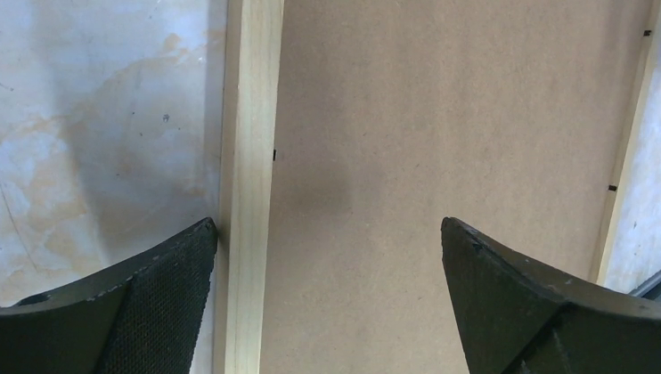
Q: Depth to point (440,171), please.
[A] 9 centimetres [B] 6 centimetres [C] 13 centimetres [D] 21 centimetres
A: [D] 21 centimetres
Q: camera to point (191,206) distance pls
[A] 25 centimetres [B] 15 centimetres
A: [B] 15 centimetres
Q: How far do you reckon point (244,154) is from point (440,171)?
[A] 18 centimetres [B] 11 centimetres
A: [B] 11 centimetres
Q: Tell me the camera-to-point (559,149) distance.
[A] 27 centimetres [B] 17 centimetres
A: [A] 27 centimetres
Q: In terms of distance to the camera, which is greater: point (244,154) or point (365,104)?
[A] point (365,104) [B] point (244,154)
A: [A] point (365,104)
